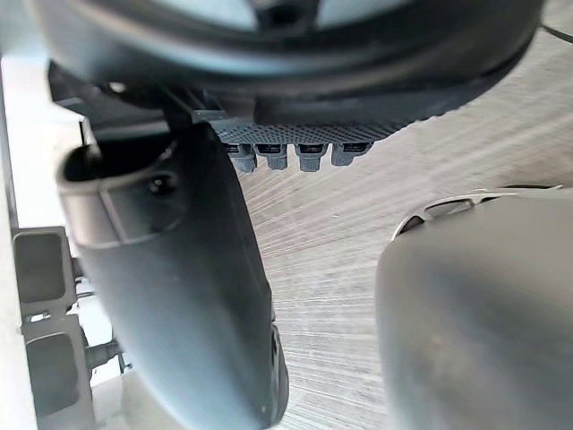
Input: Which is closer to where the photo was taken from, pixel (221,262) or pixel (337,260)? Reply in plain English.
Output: Pixel (221,262) is closer.
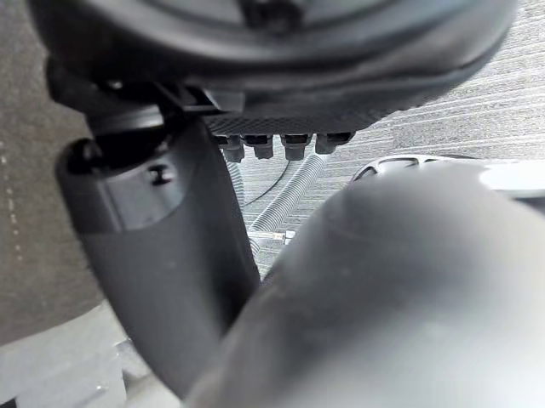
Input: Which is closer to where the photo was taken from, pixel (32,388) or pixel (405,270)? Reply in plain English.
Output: Pixel (405,270) is closer.
